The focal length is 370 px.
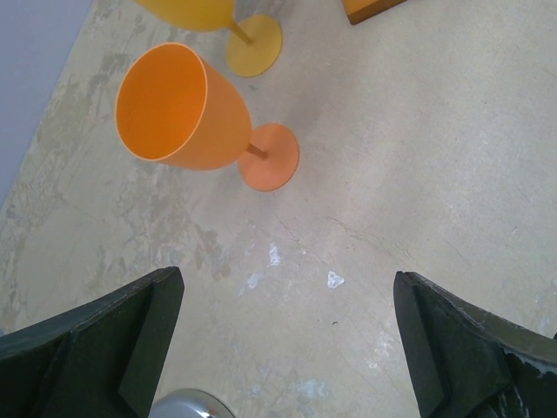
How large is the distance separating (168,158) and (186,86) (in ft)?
0.238

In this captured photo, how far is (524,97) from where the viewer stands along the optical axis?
0.306 m

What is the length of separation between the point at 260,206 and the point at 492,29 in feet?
0.916

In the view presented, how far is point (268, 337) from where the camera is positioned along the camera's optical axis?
0.387 m

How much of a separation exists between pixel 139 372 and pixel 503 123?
0.333 m

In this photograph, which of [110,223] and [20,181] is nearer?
[110,223]

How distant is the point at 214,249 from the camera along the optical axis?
0.428m

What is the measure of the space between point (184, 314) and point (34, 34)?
1.455 ft

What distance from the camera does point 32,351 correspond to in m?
0.070

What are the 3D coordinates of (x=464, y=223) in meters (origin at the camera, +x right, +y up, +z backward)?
(0.164, -0.013, -0.317)

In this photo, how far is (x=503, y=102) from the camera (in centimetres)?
31.3

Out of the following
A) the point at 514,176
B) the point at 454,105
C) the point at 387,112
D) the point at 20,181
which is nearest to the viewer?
the point at 514,176

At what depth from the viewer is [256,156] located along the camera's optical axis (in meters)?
0.392

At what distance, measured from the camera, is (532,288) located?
0.289 m

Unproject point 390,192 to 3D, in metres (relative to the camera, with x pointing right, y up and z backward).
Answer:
(0.106, 0.016, -0.348)

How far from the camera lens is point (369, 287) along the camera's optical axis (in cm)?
34.7

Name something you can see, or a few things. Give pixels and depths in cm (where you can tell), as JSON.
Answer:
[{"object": "orange glass", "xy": [184, 108]}, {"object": "table", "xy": [470, 157], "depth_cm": 32.0}]

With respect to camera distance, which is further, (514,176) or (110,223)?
(110,223)
